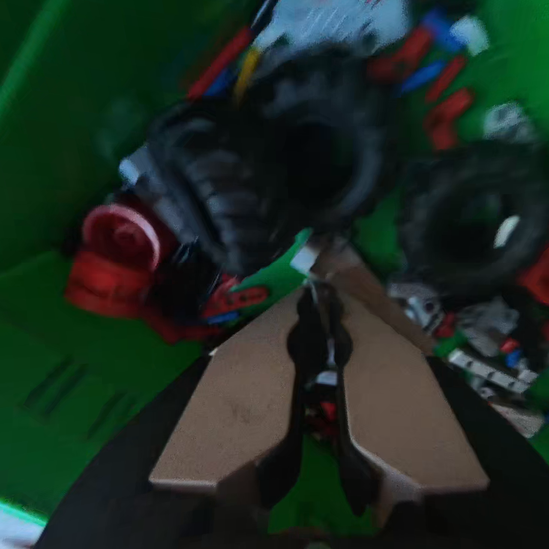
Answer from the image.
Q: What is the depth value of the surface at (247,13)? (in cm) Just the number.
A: 12.9
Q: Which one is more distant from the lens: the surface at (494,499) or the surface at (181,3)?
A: surface at (181,3)
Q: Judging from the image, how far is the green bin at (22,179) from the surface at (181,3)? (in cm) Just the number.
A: 6.2
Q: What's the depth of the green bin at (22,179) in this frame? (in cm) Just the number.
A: 11.1
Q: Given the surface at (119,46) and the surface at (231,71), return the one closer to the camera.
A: surface at (119,46)
